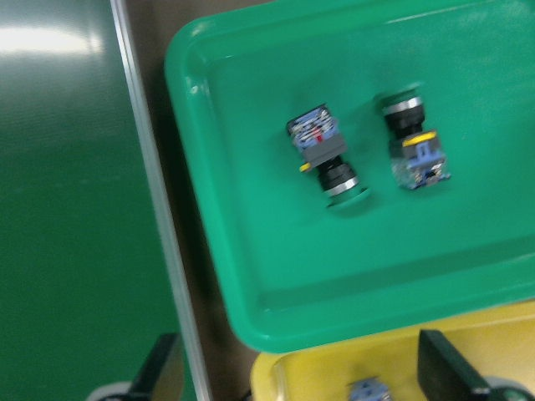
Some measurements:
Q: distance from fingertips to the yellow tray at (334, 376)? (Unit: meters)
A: 0.211 meters
